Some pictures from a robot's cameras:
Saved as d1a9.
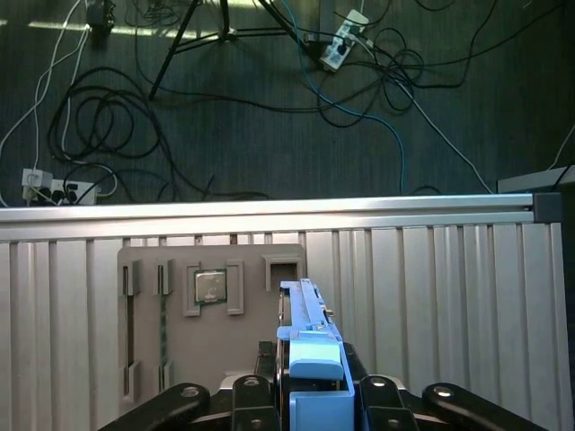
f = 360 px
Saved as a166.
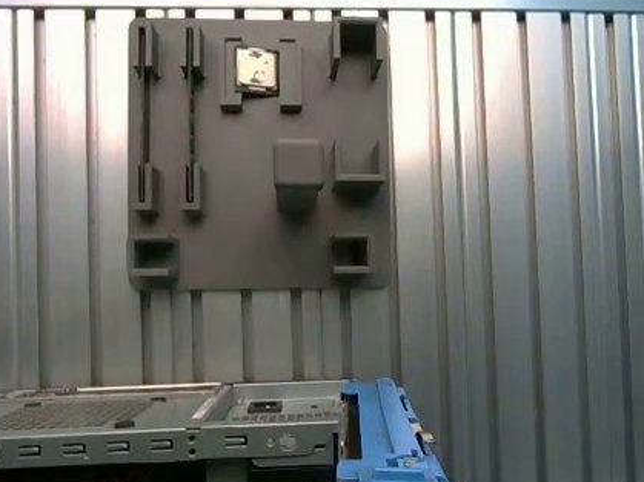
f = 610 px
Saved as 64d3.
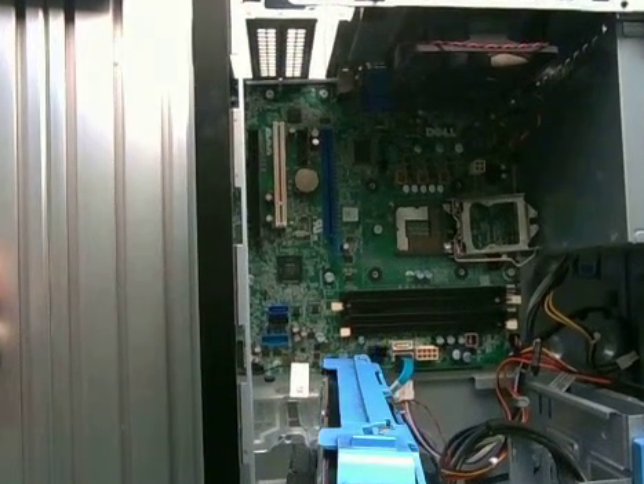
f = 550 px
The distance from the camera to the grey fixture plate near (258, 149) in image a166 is 49.5 cm.
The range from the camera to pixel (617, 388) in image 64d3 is 42.7 cm.
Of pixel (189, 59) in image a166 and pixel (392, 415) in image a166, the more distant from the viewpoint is pixel (189, 59) in image a166.
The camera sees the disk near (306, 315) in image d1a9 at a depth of 16.6 cm.
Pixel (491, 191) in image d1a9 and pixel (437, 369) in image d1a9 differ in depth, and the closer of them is pixel (437, 369) in image d1a9.
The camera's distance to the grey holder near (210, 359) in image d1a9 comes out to 39.1 cm.
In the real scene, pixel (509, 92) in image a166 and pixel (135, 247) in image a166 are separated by 33.1 cm, point to point.
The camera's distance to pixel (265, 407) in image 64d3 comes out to 41.6 cm.
